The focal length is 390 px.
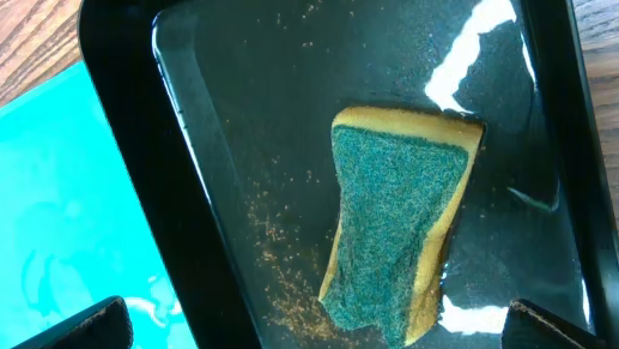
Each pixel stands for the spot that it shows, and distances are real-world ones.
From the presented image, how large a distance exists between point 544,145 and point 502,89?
2.5 centimetres

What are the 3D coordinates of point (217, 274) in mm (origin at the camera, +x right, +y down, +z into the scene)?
(-51, 56, 218)

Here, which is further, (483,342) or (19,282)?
(19,282)

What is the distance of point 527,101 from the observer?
0.453 ft

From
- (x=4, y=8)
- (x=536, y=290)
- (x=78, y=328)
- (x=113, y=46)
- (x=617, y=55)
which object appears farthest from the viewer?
(x=4, y=8)

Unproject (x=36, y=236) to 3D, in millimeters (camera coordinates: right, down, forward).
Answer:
(-232, 53, 330)

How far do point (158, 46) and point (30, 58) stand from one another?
0.436 feet

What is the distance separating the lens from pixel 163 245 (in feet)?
0.63

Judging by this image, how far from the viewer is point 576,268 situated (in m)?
0.14

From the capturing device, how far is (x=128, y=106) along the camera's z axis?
19.1cm

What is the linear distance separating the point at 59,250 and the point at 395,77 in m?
0.31

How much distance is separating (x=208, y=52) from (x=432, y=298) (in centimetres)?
15.7

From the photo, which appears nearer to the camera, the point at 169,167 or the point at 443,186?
the point at 443,186

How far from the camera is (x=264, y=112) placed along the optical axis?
0.19m

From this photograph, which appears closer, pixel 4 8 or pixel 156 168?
pixel 156 168

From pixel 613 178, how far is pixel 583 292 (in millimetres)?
45

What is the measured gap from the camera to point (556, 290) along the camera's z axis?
0.15 meters

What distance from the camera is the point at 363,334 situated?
0.20 m

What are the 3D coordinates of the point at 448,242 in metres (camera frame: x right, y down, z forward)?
(0.059, 0.029, 0.164)

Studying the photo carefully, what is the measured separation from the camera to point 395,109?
158mm

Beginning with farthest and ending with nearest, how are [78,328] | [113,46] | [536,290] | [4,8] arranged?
[4,8] > [113,46] > [536,290] > [78,328]

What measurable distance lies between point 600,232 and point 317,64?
0.12m

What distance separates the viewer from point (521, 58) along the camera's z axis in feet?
0.44
